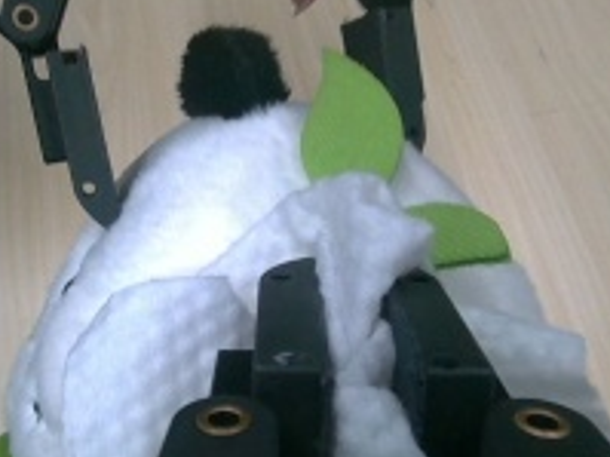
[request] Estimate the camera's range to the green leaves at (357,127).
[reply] 15.5 centimeters
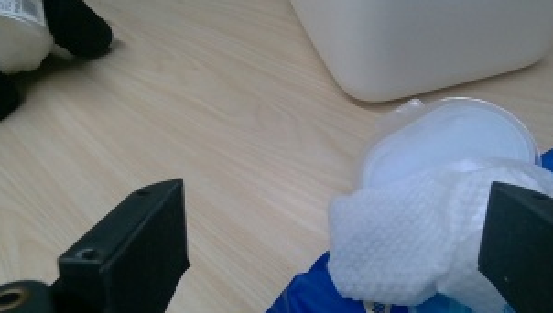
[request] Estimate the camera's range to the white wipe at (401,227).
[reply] 15.1 centimeters
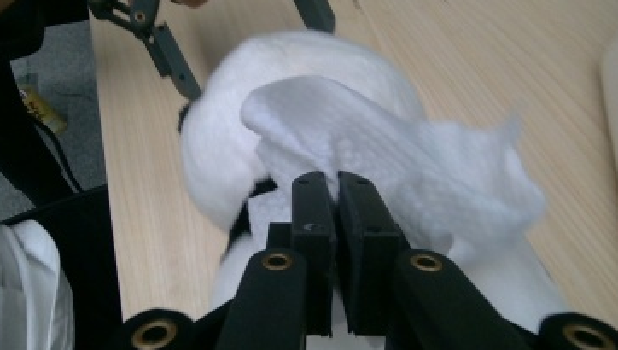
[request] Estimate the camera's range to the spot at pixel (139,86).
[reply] 33.0 centimeters
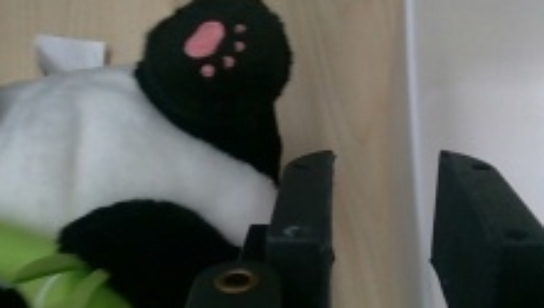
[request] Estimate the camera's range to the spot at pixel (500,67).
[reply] 26.9 centimeters
